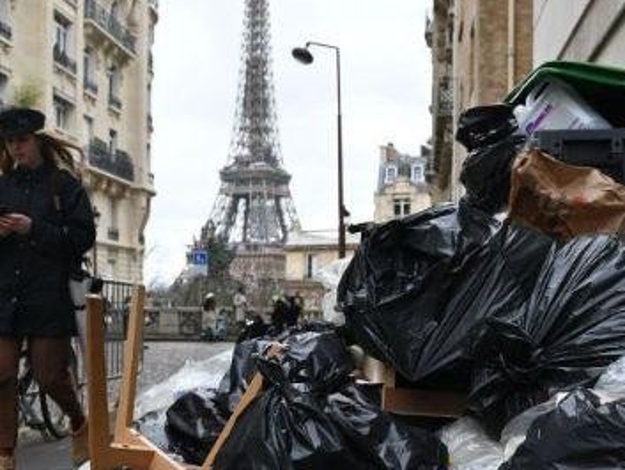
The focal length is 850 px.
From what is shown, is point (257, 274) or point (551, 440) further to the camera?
point (257, 274)

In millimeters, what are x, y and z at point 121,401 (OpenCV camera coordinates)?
(-605, 531, 2762)

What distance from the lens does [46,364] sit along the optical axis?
13.3 ft

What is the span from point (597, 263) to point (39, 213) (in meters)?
2.64

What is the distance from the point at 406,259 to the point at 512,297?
14.7 inches

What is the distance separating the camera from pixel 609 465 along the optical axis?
1526 mm

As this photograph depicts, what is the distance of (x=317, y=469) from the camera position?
1.96 meters

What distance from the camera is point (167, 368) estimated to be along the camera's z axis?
39.2 ft

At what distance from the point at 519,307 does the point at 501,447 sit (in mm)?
442

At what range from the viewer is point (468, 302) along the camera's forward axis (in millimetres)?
2481

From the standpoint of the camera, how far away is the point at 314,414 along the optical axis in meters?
2.05

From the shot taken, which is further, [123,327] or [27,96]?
[27,96]

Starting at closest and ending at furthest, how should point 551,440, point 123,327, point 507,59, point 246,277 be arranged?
point 551,440 < point 123,327 < point 507,59 < point 246,277

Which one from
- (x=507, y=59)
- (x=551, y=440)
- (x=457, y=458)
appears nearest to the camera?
(x=551, y=440)

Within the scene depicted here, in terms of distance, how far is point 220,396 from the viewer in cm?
294

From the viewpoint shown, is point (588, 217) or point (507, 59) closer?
point (588, 217)

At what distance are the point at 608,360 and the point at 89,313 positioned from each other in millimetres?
1539

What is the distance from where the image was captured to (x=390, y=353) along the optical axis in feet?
8.14

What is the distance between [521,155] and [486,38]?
1003cm

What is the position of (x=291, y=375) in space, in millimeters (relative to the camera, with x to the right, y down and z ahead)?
(-57, 383, 2330)

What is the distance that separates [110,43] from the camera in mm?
36870

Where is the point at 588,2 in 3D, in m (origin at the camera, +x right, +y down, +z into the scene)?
(2.29, -1.92, 6.92)

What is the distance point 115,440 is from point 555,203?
5.35ft
